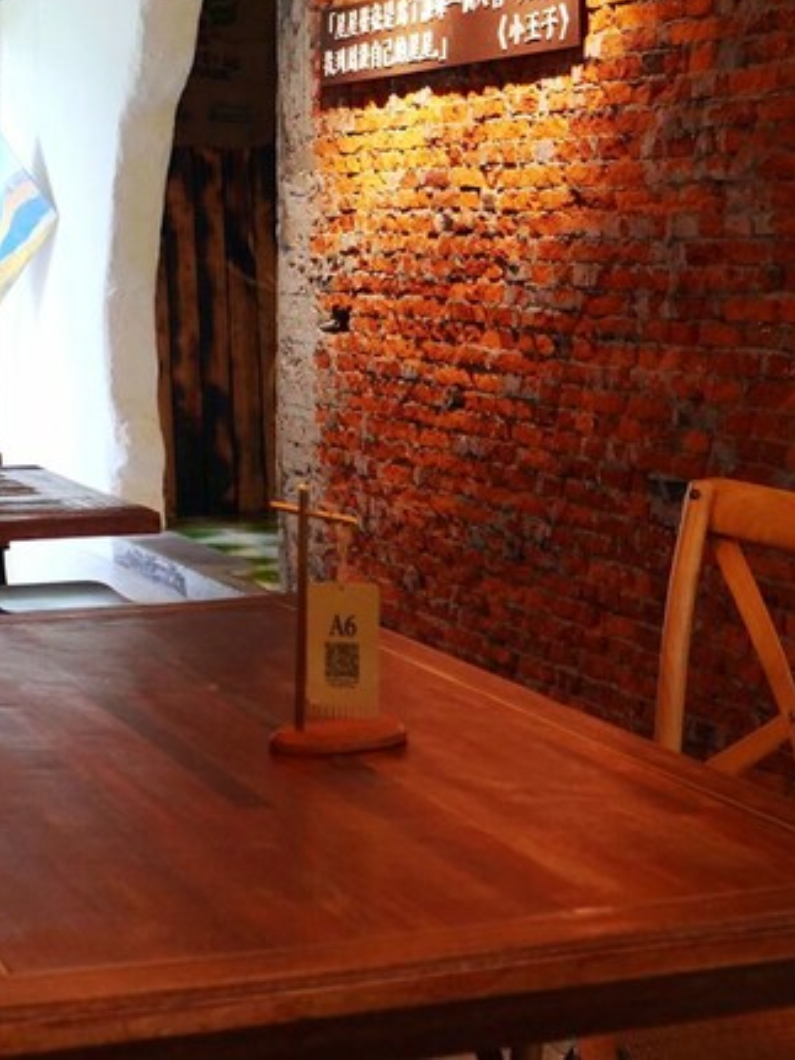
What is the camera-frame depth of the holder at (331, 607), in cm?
184.6
